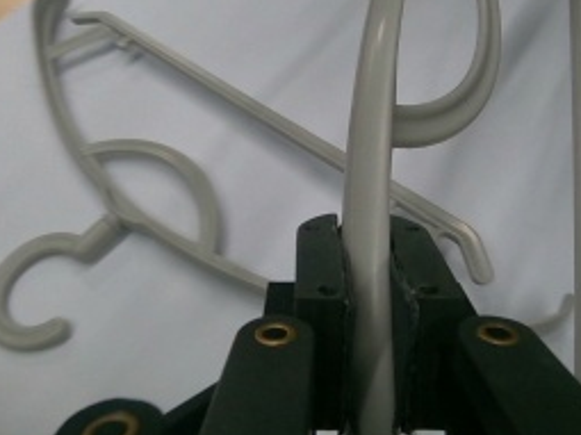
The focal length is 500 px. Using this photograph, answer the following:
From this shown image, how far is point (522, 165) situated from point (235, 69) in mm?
194

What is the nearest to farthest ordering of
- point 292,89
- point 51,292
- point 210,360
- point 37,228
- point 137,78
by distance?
point 210,360
point 51,292
point 37,228
point 292,89
point 137,78

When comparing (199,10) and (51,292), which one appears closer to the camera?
(51,292)

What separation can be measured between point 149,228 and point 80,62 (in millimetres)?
174

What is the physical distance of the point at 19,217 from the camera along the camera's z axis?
0.292 meters

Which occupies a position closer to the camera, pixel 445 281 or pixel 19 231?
pixel 445 281

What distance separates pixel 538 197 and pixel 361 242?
0.200 m

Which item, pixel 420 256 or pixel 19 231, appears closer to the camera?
pixel 420 256

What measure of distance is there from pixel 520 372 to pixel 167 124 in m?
0.289

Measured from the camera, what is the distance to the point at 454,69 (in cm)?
31.3

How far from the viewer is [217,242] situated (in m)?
0.264

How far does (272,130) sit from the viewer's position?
30.3 centimetres

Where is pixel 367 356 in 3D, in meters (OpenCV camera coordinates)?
(0.013, 0.023, 0.082)

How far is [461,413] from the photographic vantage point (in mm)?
67

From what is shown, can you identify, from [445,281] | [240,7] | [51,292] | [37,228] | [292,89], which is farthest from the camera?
[240,7]

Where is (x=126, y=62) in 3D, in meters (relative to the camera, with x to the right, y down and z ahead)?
(-0.117, -0.110, 0.359)

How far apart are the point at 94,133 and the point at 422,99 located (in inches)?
8.22

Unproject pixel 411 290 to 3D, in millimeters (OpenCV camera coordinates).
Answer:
(19, 12, 78)

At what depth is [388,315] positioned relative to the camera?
0.084 metres

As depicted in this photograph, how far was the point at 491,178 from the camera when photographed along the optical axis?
262mm

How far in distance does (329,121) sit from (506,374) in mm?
253

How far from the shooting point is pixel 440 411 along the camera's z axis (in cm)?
7.3

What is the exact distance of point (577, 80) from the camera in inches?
11.45
